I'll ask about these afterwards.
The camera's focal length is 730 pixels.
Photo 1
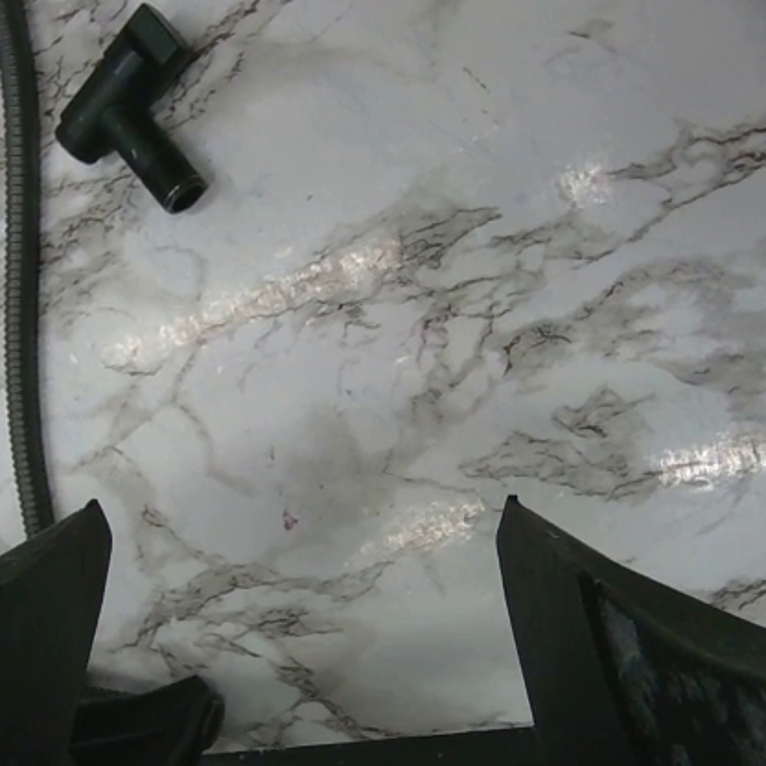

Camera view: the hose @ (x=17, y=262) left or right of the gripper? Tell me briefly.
Left!
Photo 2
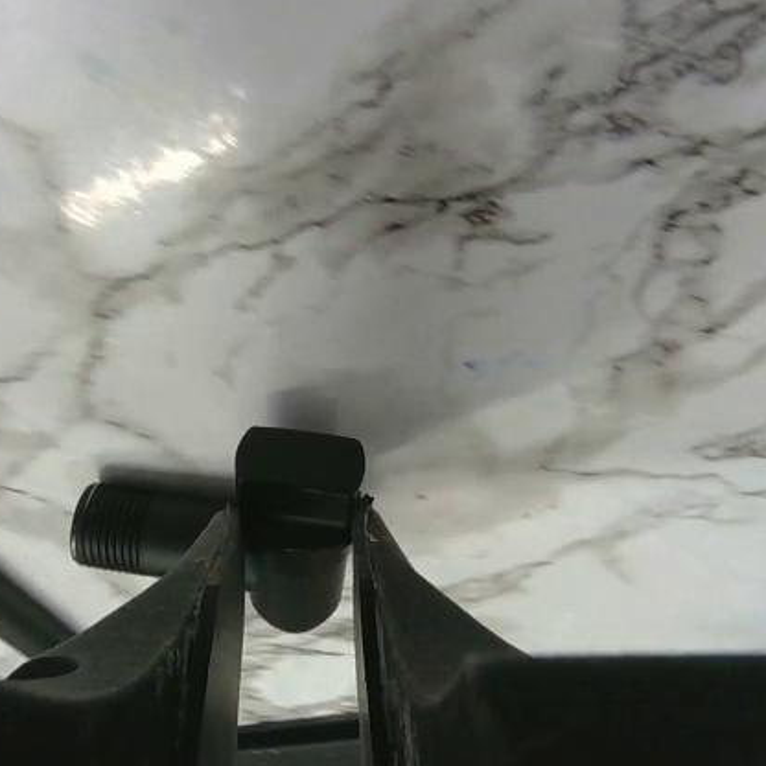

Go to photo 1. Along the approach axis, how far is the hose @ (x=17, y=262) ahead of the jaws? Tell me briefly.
Roughly 0.188 m.
